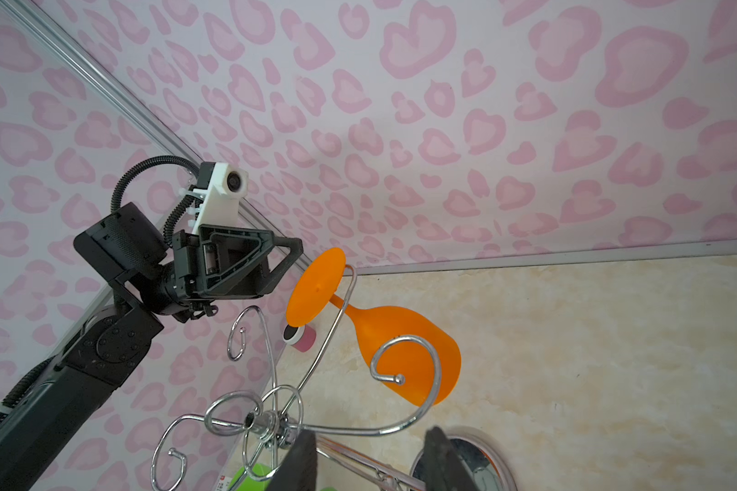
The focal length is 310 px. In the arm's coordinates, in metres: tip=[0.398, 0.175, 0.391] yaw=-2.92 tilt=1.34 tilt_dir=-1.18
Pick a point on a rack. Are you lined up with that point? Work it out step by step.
Rack: at (272, 418)
Where the gripper would land if it went straight down: below the image
Offset right in the image ≈ -0.115 m
Offset up in the image ≈ 0.055 m
Image right, in the arm's axes = (cos(yaw), sin(yaw)) = (cos(-2.92), sin(-2.92)) = (-0.976, -0.220)
Image up, in the arm's axes = (-sin(yaw), cos(yaw)) = (0.220, -0.976)
Move = offset right * image right + offset up * image up = -0.115 * (-0.976, -0.220) + 0.055 * (0.220, -0.976) = (0.124, -0.028) m
Target = tip + move = (0.398, 0.175) + (0.124, -0.028) = (0.522, 0.147) m
Length of the move = sqrt(0.124^2 + (-0.028)^2) = 0.127 m
Lined up (within 0.02 m)? 0.127 >= 0.02, so no
